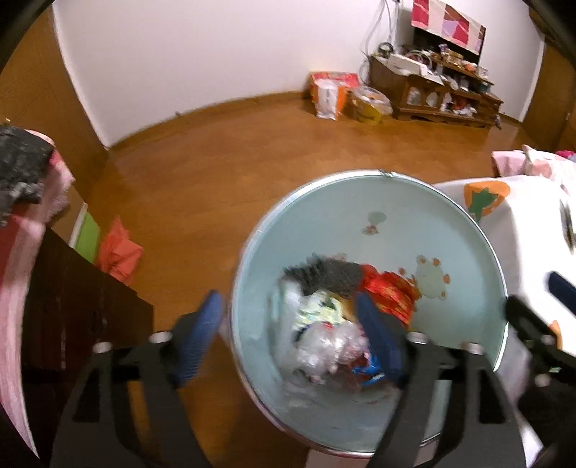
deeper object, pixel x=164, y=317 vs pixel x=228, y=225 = pixel x=228, y=225
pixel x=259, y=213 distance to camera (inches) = 37
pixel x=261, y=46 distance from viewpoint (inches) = 45
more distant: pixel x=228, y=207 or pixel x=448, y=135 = pixel x=448, y=135
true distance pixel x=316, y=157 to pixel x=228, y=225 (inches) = 23
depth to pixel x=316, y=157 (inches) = 44
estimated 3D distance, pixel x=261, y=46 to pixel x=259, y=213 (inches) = 50
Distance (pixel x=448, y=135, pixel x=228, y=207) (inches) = 66
